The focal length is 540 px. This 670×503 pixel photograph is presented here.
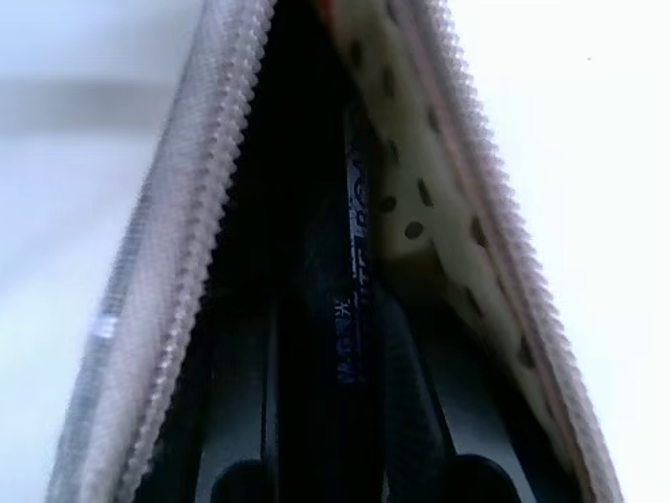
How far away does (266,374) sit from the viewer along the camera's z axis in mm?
62

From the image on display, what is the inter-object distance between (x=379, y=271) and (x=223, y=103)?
0.133 ft

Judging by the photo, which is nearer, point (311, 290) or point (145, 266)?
point (145, 266)

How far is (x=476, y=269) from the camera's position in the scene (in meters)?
0.062

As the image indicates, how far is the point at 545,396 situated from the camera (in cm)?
5.9

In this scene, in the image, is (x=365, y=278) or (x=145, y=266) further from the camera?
(x=365, y=278)

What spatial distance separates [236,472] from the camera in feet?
0.174

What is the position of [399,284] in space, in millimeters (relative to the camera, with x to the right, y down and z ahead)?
(10, 5, 83)

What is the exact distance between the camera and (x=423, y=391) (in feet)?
0.203

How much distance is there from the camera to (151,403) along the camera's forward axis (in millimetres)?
53

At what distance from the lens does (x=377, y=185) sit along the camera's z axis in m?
0.087

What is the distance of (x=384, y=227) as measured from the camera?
3.36 inches

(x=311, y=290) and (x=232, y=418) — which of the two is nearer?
(x=232, y=418)

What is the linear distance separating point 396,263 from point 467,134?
0.104 feet

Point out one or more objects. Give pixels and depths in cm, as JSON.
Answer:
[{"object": "dark marker", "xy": [338, 331], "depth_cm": 8.1}]

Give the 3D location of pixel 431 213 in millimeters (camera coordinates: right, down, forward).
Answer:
(12, -5, 70)

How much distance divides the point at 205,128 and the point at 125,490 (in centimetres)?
3.7

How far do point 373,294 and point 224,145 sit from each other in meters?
0.036
